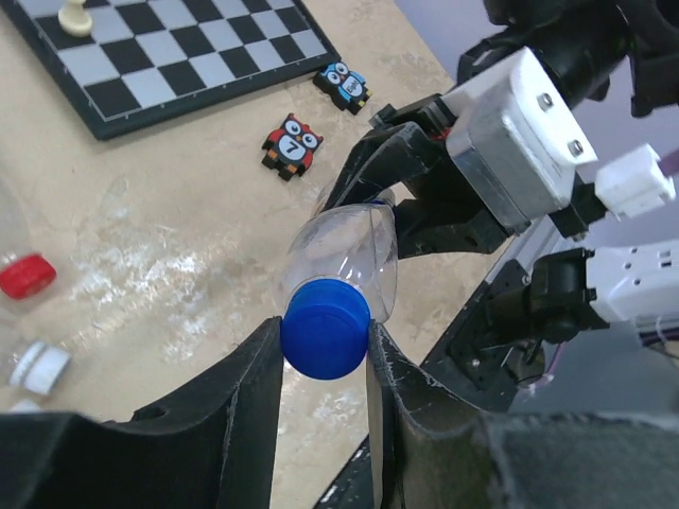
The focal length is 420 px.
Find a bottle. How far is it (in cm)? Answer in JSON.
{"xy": [335, 285], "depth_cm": 15.3}
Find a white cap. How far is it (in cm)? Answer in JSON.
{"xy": [44, 363], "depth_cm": 26.6}
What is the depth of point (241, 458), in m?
0.067
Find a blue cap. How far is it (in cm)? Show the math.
Location: (326, 322)
Endpoints: (325, 279), (325, 379)
Span in the image = 379 − 279 = 100 px
Real span ≈ 3.6 cm
Depth = focal length × real span ÷ span in the image = 420 × 3.6 ÷ 100 = 15.1 cm
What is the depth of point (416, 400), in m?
0.076
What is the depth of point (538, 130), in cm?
14.0
